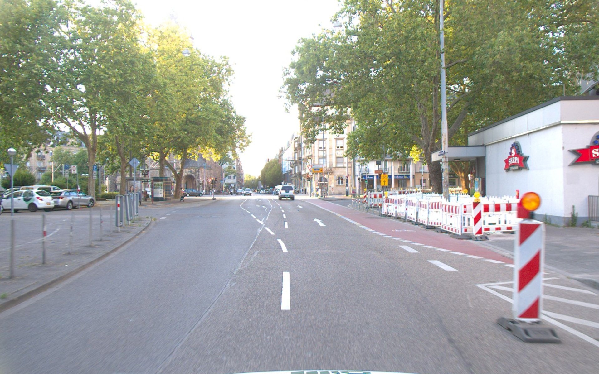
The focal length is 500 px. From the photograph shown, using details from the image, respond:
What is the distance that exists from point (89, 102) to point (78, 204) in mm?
7681

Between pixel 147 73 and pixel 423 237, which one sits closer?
pixel 423 237

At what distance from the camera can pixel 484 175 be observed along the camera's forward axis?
89.8ft

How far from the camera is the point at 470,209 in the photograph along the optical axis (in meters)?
16.4

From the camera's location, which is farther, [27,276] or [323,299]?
[27,276]

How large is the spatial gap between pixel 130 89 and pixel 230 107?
84.2 feet

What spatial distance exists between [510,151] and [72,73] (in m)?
30.2

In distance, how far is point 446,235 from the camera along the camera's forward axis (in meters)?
17.3

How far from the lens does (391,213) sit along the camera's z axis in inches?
1089

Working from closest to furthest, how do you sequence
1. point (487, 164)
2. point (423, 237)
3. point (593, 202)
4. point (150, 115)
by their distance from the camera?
point (423, 237), point (593, 202), point (487, 164), point (150, 115)

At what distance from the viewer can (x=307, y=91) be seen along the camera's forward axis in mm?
37468

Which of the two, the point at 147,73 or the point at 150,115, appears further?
the point at 150,115

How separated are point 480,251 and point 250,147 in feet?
219

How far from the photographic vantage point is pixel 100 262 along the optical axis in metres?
10.8

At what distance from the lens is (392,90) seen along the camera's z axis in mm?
25153

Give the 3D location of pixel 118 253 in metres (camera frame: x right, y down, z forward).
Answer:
(-4.58, 1.63, 12.42)

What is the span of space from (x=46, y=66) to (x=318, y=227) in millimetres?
23193

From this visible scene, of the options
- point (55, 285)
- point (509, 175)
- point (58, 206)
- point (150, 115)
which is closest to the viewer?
point (55, 285)

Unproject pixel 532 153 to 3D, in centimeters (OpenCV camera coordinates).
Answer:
(948, -119, 2097)

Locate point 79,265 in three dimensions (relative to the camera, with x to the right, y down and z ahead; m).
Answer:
(-4.35, 1.51, 9.75)

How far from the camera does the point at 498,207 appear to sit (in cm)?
1657

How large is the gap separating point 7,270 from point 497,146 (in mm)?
22364

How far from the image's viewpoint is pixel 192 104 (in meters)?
61.9
